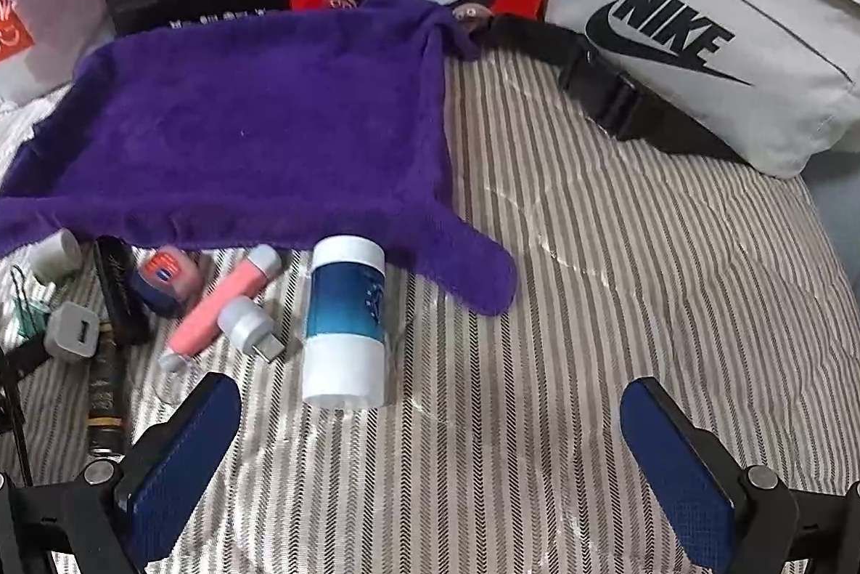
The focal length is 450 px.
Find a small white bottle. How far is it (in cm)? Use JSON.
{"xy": [343, 364], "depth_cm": 17.5}
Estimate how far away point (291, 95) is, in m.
0.308
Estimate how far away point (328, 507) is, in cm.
16.9
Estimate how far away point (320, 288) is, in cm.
19.4
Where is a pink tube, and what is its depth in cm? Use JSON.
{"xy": [259, 265], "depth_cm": 22.2}
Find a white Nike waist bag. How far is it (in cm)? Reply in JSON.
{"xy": [726, 0], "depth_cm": 22.8}
